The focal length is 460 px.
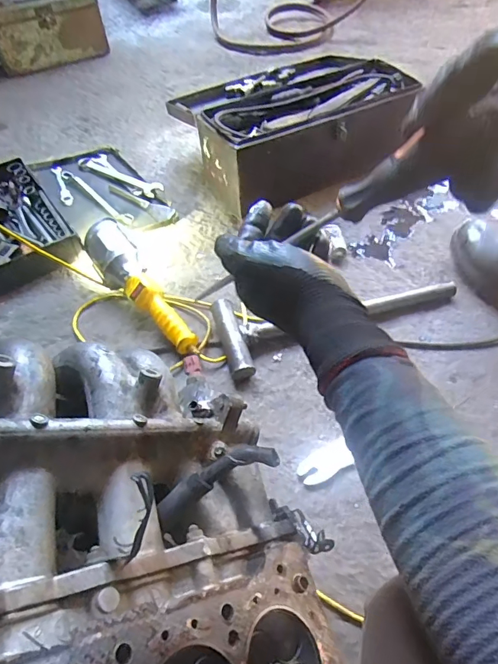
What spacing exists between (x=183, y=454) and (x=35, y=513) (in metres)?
0.129

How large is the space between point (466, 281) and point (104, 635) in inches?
29.37

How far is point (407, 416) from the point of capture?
250 mm

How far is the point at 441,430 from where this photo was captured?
9.60 inches

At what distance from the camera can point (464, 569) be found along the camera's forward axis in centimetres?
19.9

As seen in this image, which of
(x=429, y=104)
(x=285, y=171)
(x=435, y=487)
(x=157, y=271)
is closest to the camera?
(x=435, y=487)

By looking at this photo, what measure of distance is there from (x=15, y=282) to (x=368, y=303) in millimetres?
604

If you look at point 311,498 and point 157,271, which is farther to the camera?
point 157,271

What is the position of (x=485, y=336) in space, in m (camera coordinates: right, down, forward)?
(0.370, 0.008, 0.716)

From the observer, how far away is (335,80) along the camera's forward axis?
0.985 m

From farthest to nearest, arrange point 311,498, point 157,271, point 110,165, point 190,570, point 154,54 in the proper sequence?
point 154,54 → point 110,165 → point 157,271 → point 311,498 → point 190,570

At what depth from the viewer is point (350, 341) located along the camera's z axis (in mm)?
282

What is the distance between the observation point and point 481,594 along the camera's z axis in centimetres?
19.1

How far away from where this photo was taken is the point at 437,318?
0.744m

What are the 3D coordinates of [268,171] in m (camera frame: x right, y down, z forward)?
(0.037, -0.305, 0.888)

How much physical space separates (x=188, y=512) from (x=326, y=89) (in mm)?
909

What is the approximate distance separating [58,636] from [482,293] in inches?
29.55

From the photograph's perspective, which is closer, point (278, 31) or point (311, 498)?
point (311, 498)

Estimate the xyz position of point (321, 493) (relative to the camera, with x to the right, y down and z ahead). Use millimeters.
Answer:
(89, 200, 558)

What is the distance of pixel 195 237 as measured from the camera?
0.894 m

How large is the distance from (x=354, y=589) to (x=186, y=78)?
4.499ft

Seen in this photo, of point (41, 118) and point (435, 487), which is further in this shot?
point (41, 118)

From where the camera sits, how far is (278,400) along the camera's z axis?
647 mm
